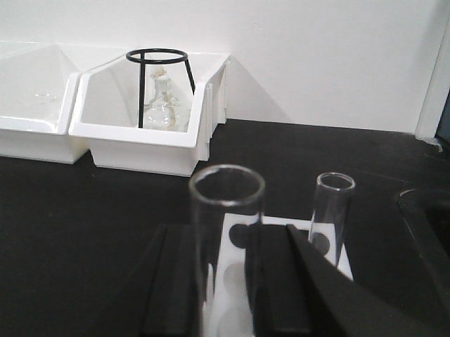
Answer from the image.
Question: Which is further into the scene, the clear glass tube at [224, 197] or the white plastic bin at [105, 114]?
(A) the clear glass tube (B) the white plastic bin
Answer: B

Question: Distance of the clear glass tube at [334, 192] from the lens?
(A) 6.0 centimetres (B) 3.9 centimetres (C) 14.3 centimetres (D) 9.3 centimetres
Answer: C

